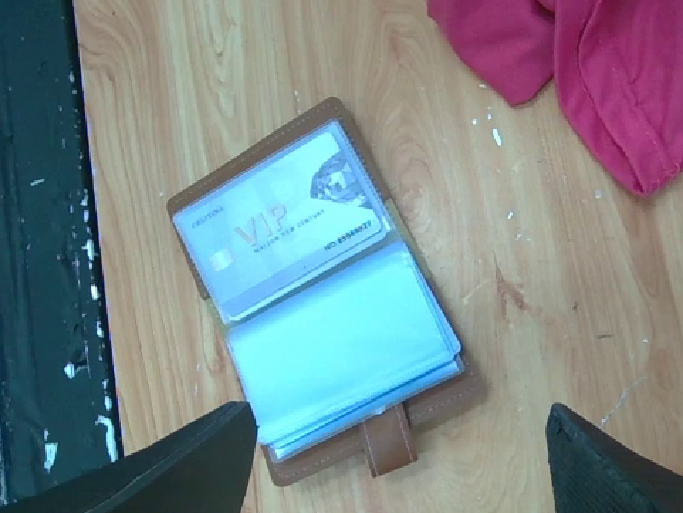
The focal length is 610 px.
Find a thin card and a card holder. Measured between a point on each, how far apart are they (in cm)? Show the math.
Thin card: at (291, 219), depth ~ 28.8 cm
Card holder: at (379, 441), depth ~ 26.3 cm
Offset across the image ~ 10.9 cm
Depth offset = 28.8 - 26.3 = 2.5 cm
Distance = sqrt(offset across the image**2 + depth offset**2) = sqrt(10.9**2 + 2.5**2) = 11.2 cm
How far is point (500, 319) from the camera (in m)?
0.280
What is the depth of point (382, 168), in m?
0.296
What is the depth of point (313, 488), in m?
0.288
